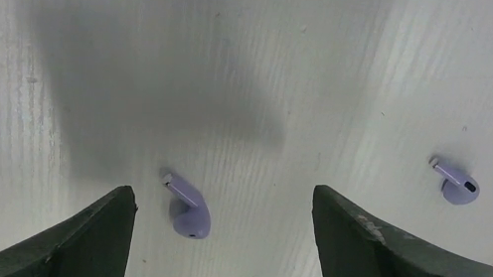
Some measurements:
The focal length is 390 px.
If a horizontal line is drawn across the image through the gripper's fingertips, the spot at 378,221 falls below it.
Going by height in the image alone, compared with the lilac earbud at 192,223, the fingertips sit higher.
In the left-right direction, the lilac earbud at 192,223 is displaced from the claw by 0.5 in to the left.
